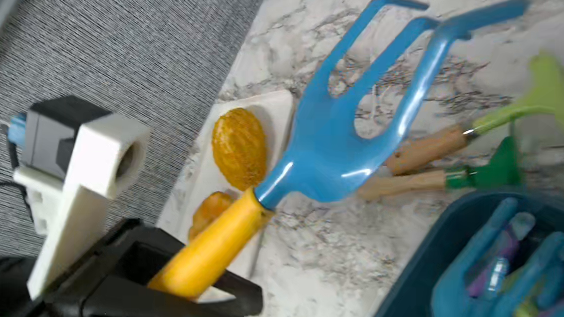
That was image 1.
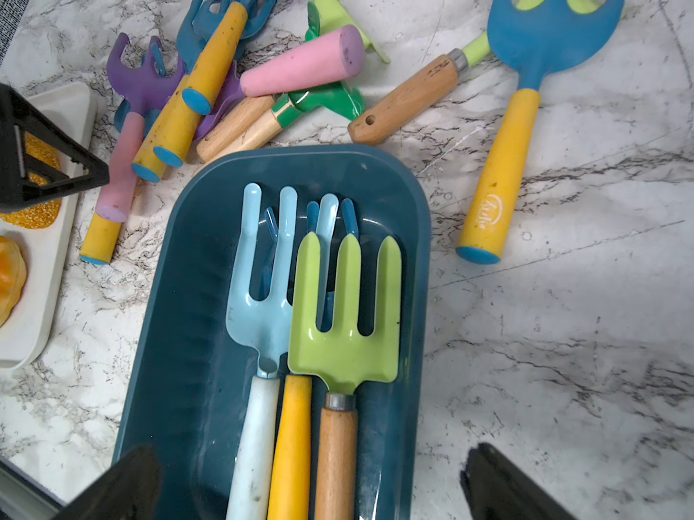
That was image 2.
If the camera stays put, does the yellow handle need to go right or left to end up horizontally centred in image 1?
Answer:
right
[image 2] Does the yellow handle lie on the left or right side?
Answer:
right
